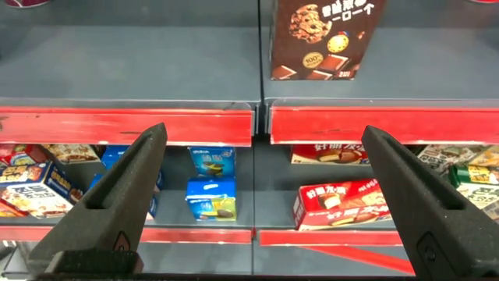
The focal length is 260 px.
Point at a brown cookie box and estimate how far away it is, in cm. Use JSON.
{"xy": [310, 57], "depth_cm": 24.4}
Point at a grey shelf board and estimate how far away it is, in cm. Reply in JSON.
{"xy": [281, 176], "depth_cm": 63.1}
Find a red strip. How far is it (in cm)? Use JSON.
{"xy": [361, 256], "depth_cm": 72.2}
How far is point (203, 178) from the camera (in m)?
0.501
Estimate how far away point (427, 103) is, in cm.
24.7
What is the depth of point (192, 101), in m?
0.257
